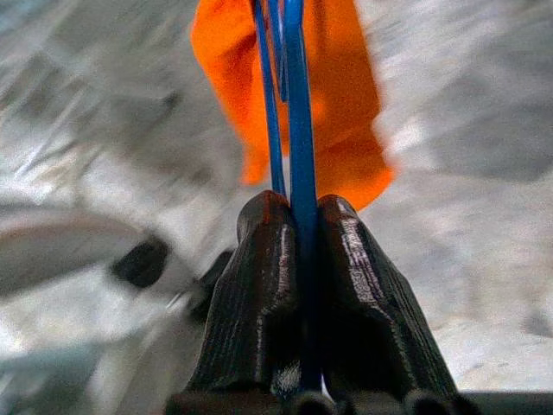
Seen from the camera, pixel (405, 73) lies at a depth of 91.2 cm.
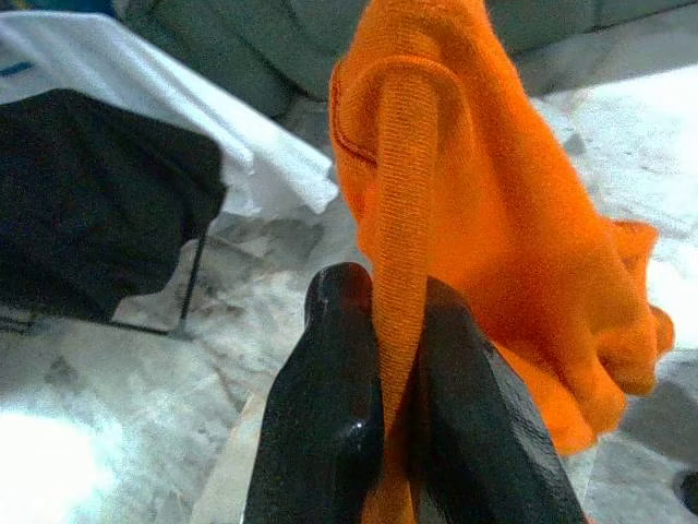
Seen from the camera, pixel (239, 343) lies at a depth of 111.5 cm.
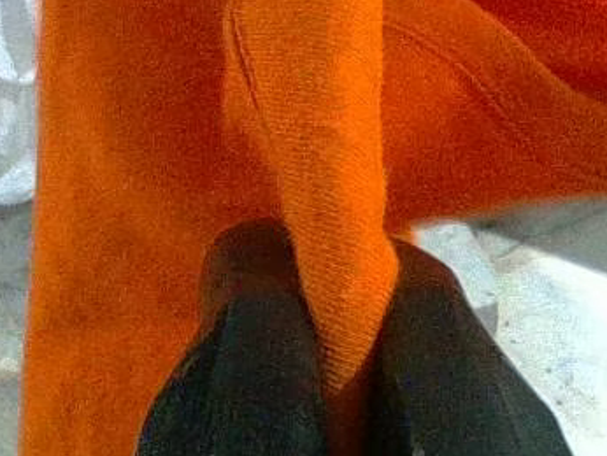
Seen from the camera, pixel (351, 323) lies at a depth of 6.8 cm.
